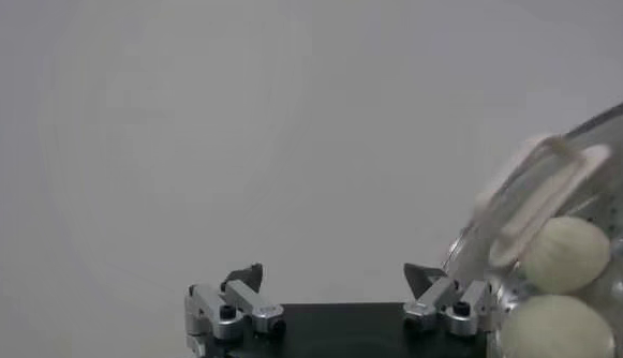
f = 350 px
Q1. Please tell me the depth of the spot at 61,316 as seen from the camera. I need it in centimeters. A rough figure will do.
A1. 60

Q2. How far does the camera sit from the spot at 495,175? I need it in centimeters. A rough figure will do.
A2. 55

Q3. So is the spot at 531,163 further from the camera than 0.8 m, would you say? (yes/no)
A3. no

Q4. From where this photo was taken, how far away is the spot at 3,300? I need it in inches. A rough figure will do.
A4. 24

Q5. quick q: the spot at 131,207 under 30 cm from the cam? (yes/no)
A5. no

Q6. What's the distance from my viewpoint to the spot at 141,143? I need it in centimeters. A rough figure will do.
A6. 59

